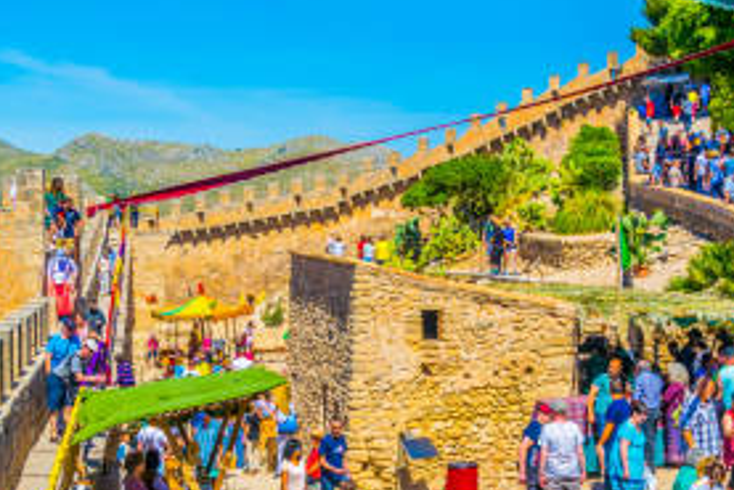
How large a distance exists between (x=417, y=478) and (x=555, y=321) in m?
2.64

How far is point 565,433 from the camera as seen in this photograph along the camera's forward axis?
11.3 metres

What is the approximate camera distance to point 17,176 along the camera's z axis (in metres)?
21.1

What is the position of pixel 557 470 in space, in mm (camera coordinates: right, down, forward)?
(1841, 2172, 11427)

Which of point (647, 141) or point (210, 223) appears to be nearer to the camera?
point (647, 141)

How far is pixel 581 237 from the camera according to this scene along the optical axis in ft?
87.4

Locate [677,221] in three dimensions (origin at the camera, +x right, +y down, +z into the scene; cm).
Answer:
(642, -49, 2451)

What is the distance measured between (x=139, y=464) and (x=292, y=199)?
1248 inches

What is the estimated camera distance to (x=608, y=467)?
465 inches

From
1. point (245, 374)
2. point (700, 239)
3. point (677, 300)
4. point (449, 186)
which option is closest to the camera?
point (245, 374)

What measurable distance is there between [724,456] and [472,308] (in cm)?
472

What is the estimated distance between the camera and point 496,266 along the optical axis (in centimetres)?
2738

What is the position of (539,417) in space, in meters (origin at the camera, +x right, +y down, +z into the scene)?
(1.73, 1.73, 11.89)

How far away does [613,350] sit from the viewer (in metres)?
15.1

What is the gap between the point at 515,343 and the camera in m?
15.2

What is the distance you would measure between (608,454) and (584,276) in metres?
13.3

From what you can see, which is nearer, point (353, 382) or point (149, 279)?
point (353, 382)

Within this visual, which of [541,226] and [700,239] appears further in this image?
[541,226]

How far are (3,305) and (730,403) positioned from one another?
13301mm

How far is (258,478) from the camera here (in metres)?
15.7

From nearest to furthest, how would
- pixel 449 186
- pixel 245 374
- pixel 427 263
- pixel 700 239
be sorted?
pixel 245 374, pixel 700 239, pixel 427 263, pixel 449 186

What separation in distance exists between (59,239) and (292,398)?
6.12 m

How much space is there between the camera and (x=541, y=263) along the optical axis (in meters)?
27.7
